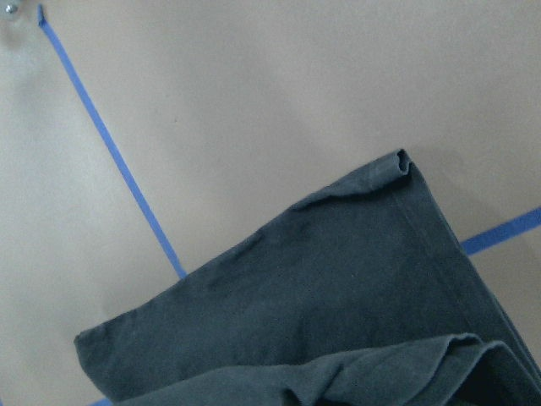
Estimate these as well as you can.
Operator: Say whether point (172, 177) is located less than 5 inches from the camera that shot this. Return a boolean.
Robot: False
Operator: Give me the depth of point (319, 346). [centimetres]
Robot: Roughly 28.0 centimetres.
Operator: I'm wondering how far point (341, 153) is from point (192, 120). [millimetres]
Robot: 123 millimetres or so.
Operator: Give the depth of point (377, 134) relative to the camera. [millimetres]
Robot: Maybe 248 millimetres.
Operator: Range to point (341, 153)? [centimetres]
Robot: The camera is 25.9 centimetres from point (341, 153).
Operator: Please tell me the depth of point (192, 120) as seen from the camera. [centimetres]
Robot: 30.7 centimetres, roughly.
